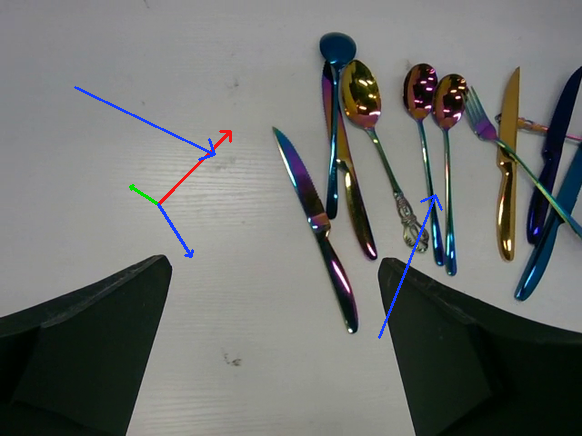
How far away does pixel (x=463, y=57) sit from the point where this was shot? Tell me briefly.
I'd say 394 mm.

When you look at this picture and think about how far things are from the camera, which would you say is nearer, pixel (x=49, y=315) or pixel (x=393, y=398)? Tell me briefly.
That's pixel (x=49, y=315).

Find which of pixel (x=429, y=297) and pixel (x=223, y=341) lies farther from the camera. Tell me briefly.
I'd go with pixel (x=223, y=341).

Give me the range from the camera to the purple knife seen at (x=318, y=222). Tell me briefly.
Roughly 348 mm.

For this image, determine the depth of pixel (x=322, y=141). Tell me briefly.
I'd say 364 mm.

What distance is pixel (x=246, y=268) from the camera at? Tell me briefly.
The camera is 338 mm from pixel (x=246, y=268).

